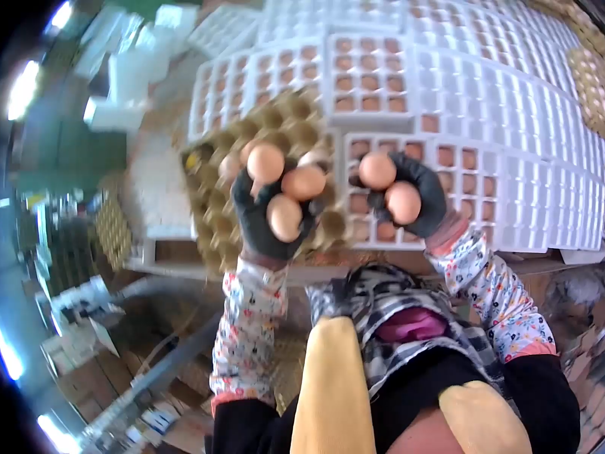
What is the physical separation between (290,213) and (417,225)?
0.501 ft

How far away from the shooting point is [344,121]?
0.45 metres

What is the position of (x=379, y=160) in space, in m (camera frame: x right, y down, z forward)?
(0.083, -0.073, 0.237)

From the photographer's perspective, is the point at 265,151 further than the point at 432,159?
No

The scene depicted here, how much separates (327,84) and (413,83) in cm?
19.4

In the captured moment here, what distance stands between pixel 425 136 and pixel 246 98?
0.42m

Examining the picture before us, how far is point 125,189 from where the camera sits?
2.377 ft

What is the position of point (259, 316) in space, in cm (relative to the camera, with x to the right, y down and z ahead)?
(-5.9, 11.5, 28.3)

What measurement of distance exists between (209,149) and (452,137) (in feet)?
1.63

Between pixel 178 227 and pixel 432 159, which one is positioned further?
pixel 178 227

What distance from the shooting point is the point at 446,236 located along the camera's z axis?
240 millimetres

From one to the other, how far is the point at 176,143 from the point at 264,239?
581mm

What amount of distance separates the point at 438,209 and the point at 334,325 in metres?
0.18

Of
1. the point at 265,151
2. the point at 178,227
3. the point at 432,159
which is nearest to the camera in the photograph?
the point at 265,151

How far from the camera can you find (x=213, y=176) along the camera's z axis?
1.314ft

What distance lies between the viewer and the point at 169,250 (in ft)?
2.96

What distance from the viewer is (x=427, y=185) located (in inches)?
9.10

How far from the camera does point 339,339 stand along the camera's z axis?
0.745 ft

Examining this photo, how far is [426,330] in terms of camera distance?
0.23 meters

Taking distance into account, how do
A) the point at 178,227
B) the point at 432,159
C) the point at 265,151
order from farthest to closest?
the point at 178,227 > the point at 432,159 > the point at 265,151

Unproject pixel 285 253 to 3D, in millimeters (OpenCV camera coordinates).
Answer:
(-21, 32, 281)

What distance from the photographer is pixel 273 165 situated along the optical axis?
0.24 meters
